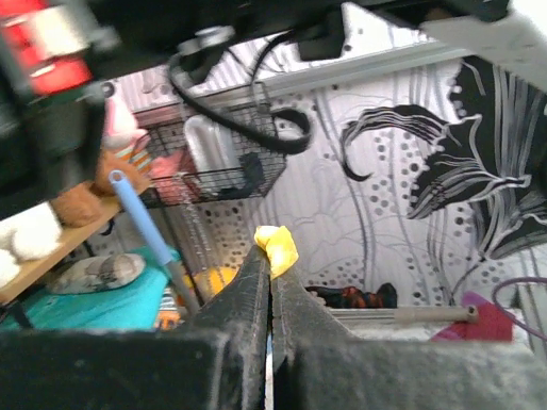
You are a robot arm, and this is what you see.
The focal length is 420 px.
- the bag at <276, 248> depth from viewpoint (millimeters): 130
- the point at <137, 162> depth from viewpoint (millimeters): 755
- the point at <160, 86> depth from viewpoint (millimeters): 801
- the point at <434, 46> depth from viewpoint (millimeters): 612
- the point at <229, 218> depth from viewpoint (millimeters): 912
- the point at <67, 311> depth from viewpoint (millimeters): 565
